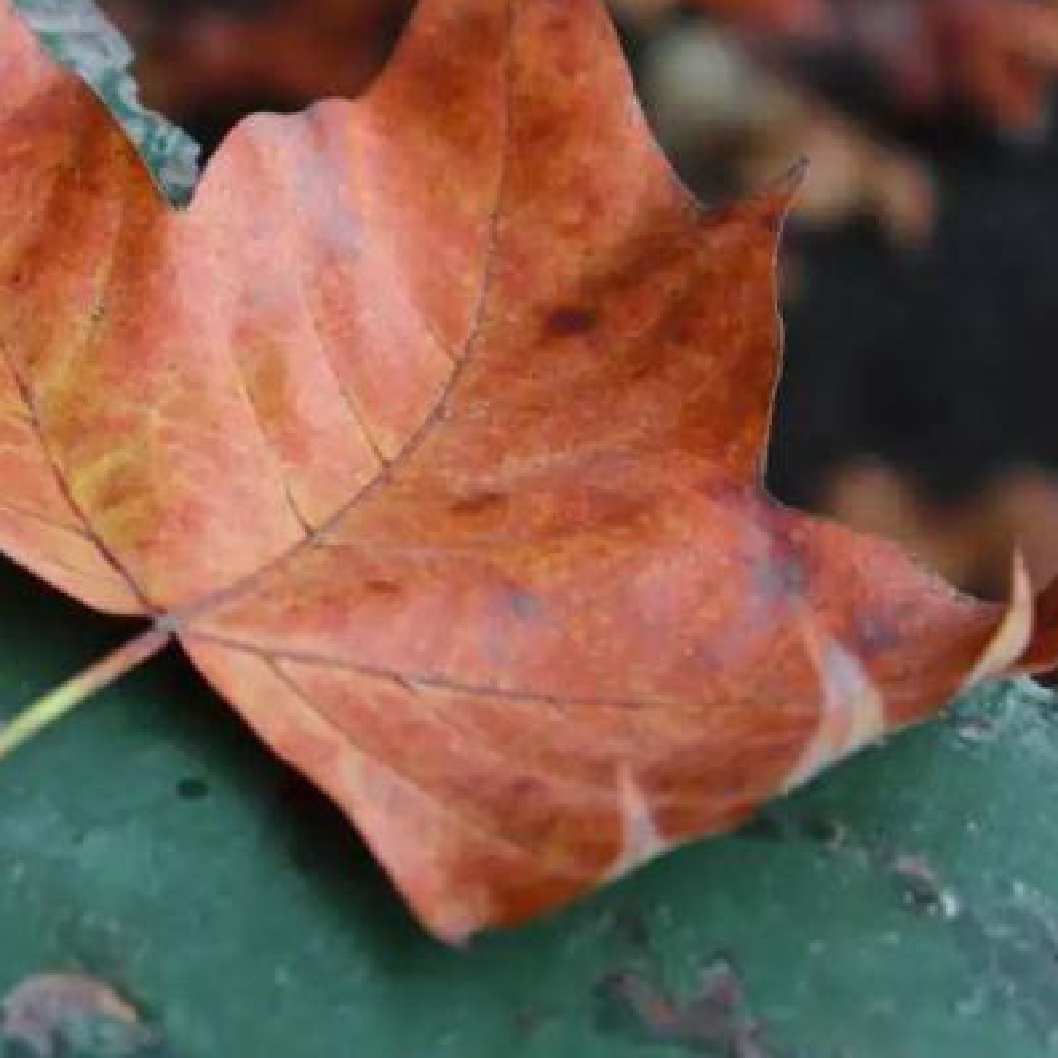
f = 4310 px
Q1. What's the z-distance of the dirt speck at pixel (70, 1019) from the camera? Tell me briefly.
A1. Maybe 362 millimetres.

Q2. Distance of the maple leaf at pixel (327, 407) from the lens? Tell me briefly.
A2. Approximately 403 millimetres.

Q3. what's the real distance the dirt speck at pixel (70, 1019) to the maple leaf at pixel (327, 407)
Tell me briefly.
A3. Roughly 69 millimetres in a straight line.

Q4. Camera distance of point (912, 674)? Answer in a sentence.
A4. Point (912, 674) sits about 378 millimetres away.

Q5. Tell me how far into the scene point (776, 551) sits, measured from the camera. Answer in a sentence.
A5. Its depth is about 392 millimetres.

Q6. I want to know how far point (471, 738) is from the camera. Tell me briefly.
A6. Close to 371 millimetres.

